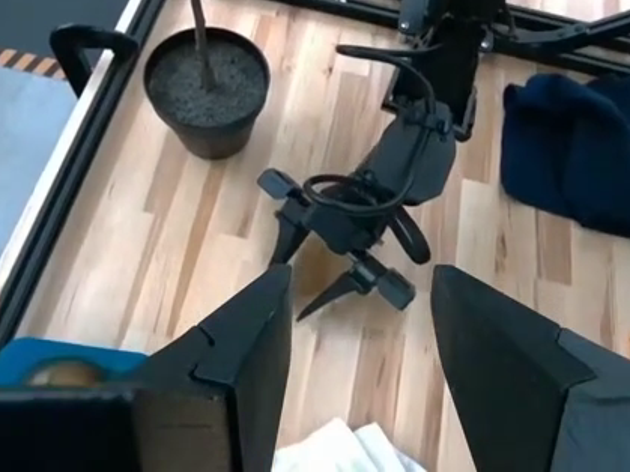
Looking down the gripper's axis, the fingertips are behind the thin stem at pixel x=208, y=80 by 15 in.
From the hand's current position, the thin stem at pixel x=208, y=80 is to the left.
